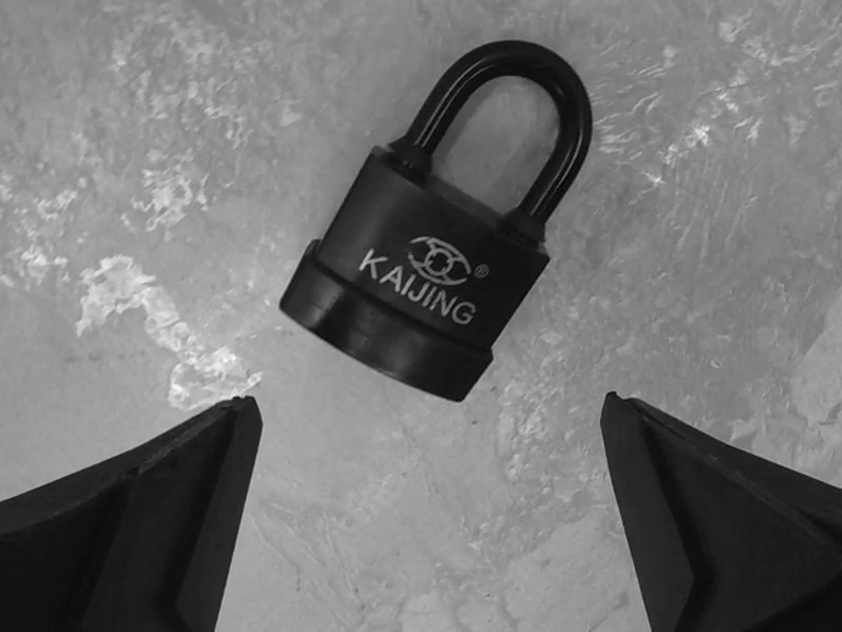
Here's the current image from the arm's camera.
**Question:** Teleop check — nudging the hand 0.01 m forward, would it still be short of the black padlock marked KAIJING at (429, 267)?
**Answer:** yes

